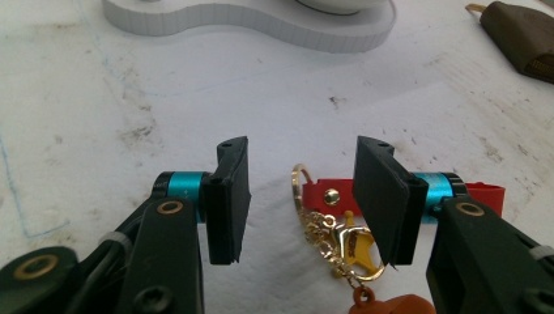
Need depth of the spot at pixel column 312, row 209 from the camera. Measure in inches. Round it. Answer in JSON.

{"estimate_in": 5}

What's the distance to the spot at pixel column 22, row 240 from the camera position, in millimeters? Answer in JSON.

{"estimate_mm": 100}

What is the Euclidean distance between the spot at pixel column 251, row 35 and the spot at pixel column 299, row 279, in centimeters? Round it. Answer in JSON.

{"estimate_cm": 17}

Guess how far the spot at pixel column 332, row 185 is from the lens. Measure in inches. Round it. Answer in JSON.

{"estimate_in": 5}

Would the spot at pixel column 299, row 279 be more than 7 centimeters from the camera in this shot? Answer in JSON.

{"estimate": true}

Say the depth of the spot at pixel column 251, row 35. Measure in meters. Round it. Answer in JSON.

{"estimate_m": 0.21}

